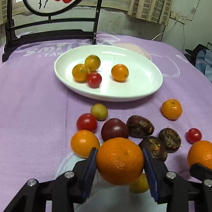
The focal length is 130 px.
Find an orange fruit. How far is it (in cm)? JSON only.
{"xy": [84, 142], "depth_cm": 15.0}
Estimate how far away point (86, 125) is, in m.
0.17
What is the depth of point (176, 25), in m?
0.91
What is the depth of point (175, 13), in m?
0.81
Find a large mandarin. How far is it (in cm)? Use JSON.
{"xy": [119, 160], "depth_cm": 9.9}
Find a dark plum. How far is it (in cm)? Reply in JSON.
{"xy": [114, 130], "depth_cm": 16.7}
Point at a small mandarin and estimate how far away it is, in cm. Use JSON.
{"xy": [171, 109], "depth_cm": 23.2}
